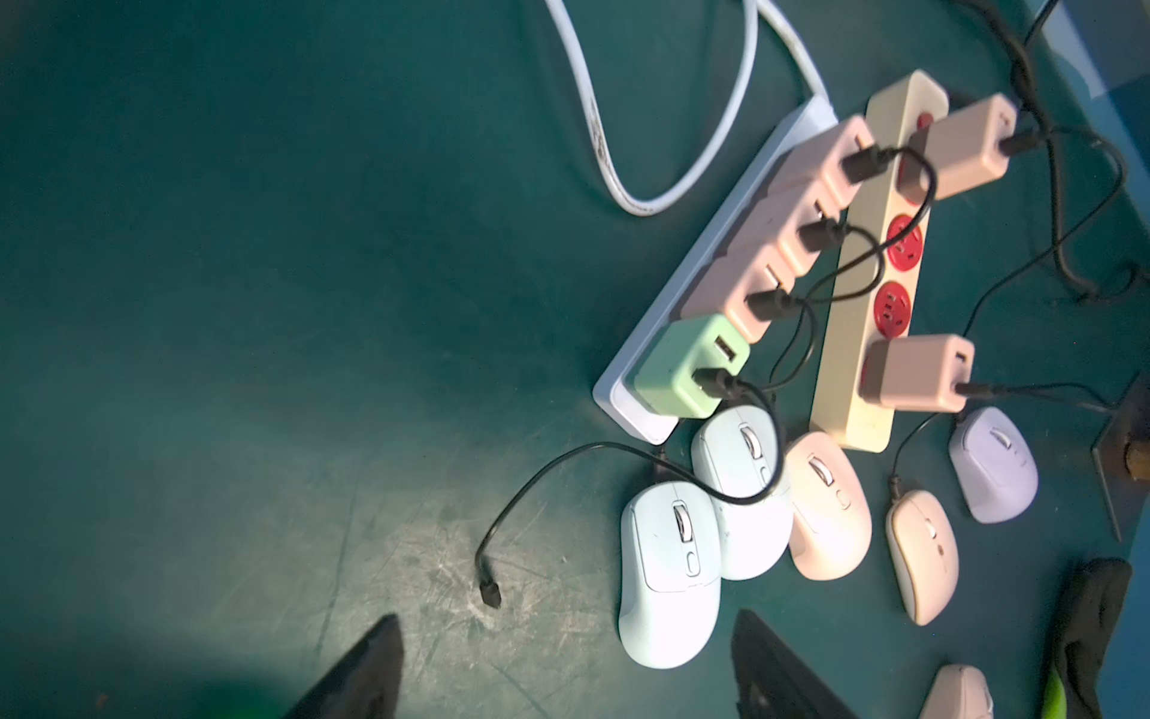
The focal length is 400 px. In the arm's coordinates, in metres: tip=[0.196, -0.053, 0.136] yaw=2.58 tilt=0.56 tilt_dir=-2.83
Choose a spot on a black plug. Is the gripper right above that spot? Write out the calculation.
Black plug: pixel (772, 305)
Going straight down, the gripper lands at: (478, 482)
Error right in the image ≈ 0.110 m
Error up in the image ≈ 0.079 m
Image right, in the arm's axes = (cos(yaw), sin(yaw)) = (cos(2.58), sin(2.58)) = (-0.846, 0.533)
Image up, in the arm's axes = (-sin(yaw), cos(yaw)) = (-0.533, -0.846)
Move = error right * image right + error up * image up = 0.110 * (-0.846, 0.533) + 0.079 * (-0.533, -0.846) = (-0.135, -0.008) m
Target = tip + move = (0.196, -0.053) + (-0.135, -0.008) = (0.061, -0.061) m
Length of the move = sqrt((-0.135)^2 + (-0.008)^2) = 0.135 m
Lined up (within 0.02 m)? 0.135 >= 0.02, so no
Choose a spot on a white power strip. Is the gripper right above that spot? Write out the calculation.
White power strip: pixel (812, 118)
Going straight down, the gripper lands at: (478, 482)
Error right in the image ≈ 0.197 m
Error up in the image ≈ 0.195 m
Image right, in the arm's axes = (cos(yaw), sin(yaw)) = (cos(2.58), sin(2.58)) = (-0.846, 0.533)
Image up, in the arm's axes = (-sin(yaw), cos(yaw)) = (-0.533, -0.846)
Move = error right * image right + error up * image up = 0.197 * (-0.846, 0.533) + 0.195 * (-0.533, -0.846) = (-0.271, -0.060) m
Target = tip + move = (0.196, -0.053) + (-0.271, -0.060) = (-0.075, -0.113) m
Length of the move = sqrt((-0.271)^2 + (-0.060)^2) = 0.278 m
Lined up (within 0.02 m)? 0.278 >= 0.02, so no
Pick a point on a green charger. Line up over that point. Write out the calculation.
Green charger: pixel (701, 343)
Going straight down, the gripper lands at: (478, 482)
Error right in the image ≈ 0.083 m
Error up in the image ≈ 0.064 m
Image right, in the arm's axes = (cos(yaw), sin(yaw)) = (cos(2.58), sin(2.58)) = (-0.846, 0.533)
Image up, in the arm's axes = (-sin(yaw), cos(yaw)) = (-0.533, -0.846)
Move = error right * image right + error up * image up = 0.083 * (-0.846, 0.533) + 0.064 * (-0.533, -0.846) = (-0.104, -0.010) m
Target = tip + move = (0.196, -0.053) + (-0.104, -0.010) = (0.092, -0.063) m
Length of the move = sqrt((-0.104)^2 + (-0.010)^2) = 0.104 m
Lined up already (within 0.02 m)? 0.104 >= 0.02, so no
